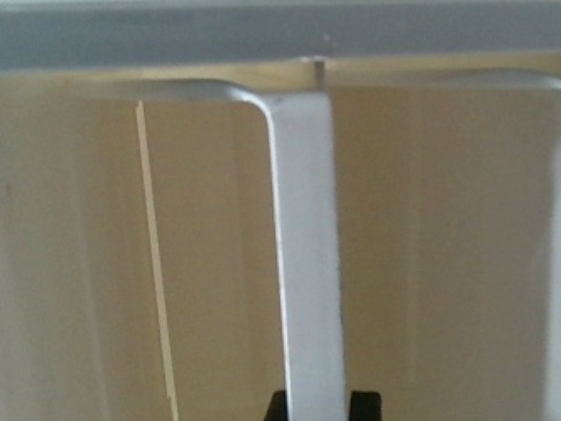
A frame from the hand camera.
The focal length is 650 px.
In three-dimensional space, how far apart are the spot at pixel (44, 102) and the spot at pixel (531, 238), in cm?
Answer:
About 14.2 cm, straight-line.
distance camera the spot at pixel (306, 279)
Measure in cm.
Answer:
Approximately 12.8 cm.
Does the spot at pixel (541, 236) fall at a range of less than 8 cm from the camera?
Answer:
no
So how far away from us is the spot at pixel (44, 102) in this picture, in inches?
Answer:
7.2 in, roughly.
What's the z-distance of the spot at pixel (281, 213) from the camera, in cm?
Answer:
Estimated at 12.5 cm.
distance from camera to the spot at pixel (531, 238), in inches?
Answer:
It's about 7.3 in away.
